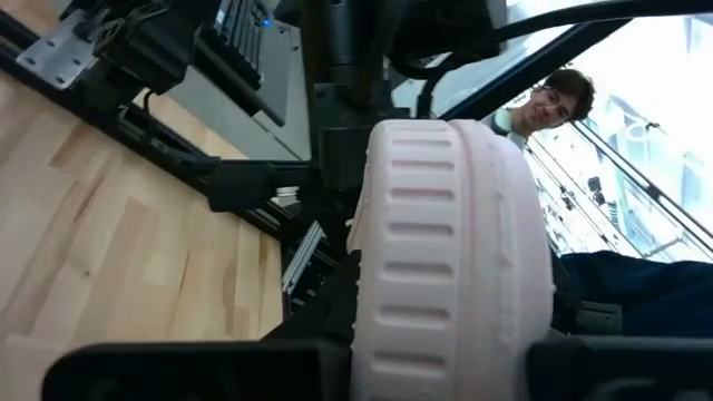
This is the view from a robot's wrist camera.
Of the spot at pixel (71, 207) and the spot at pixel (70, 344), which has the smaller depth? the spot at pixel (70, 344)
How far into the scene is the spot at pixel (504, 284), counting from the camera (centimetres)? 6 cm
Hey, which is nearer the camera, the spot at pixel (217, 77) or the spot at pixel (205, 182)? the spot at pixel (205, 182)
